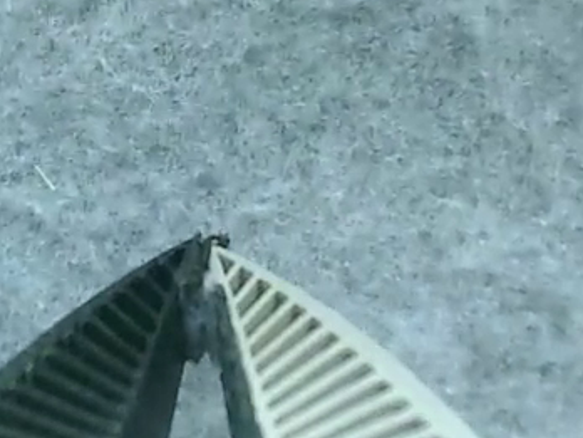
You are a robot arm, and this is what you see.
Prompt: Estimate depth: pixel (471,202). Use cm.
Response: 13.8

Prompt: Checking: how far is pixel (146,47) from my camera right now in cm?
Response: 14.0

Prompt: So how far away from us is pixel (46,114) in this picture in cm?
Response: 14.0

Prompt: Camera distance of pixel (469,51) in cm?
Response: 13.9

Prompt: What distance is pixel (10,133) from the camera at in cm?
Response: 14.0

Prompt: What distance is pixel (319,89) from the camera at in cm?
Response: 13.9

Prompt: I want to know how far pixel (319,89) is from pixel (146,47). Use cm.
Response: 3.4

Prompt: What is the distance between the camera and pixel (518,410) in cm?
Response: 13.7

